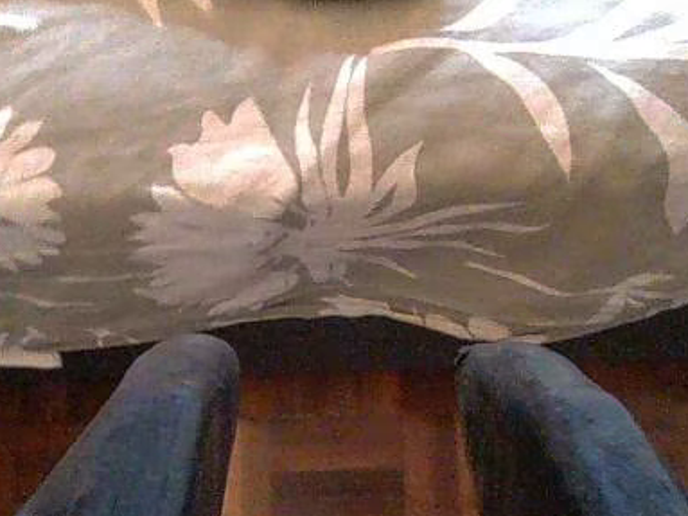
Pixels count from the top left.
- From where this photo was taken, how far away is point x=525, y=477?
- Around 7.7 centimetres.
- Estimate depth: point x=599, y=178.
- It's 32.5 centimetres away.
- Judging from the image, how far is point x=166, y=464 from point x=207, y=346?
- I get 2.8 centimetres.
- Now determine: point x=446, y=150 or point x=166, y=464, which is farther from the camera?
- It's point x=446, y=150.
- what is distance of point x=326, y=471 to the camera
- Close to 70.0 centimetres.
- Judging from the image, how far is point x=326, y=471 from point x=392, y=13?
- Close to 50.6 centimetres.
- Using depth, how far is point x=525, y=477 from point x=446, y=150?
- Best guess: 25.1 centimetres.
- distance camera point x=392, y=13
- About 30.6 centimetres from the camera.
